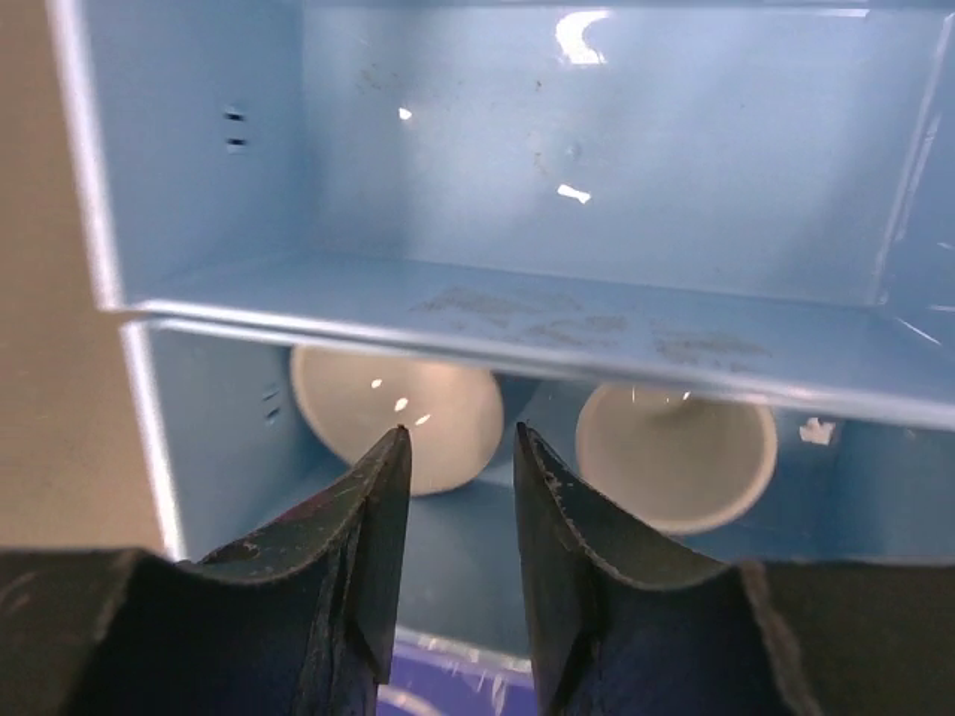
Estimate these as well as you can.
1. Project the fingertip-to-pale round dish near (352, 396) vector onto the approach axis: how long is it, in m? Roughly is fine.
About 0.02 m
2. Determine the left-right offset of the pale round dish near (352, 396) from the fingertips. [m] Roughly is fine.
Left 0.03 m
